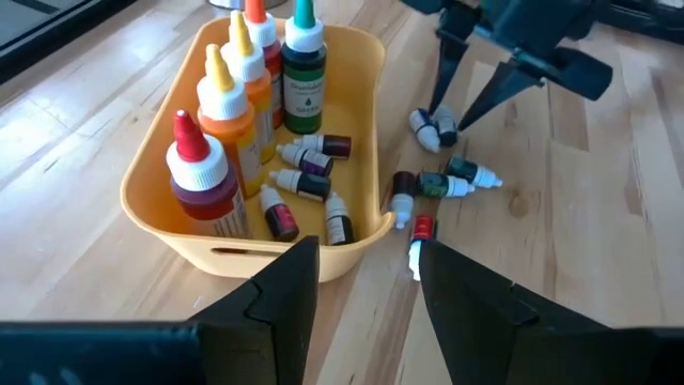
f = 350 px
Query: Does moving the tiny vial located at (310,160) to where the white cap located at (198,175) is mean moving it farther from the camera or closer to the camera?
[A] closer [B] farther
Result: A
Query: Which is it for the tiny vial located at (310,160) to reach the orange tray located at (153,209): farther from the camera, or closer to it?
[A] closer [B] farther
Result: A
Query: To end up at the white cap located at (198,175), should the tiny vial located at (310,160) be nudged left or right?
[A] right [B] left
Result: B
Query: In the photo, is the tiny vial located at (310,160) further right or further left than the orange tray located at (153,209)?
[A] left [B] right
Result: B
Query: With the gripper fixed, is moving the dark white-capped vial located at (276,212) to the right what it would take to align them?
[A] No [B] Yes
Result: B
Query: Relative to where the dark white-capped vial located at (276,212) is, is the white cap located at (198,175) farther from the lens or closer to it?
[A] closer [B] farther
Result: A
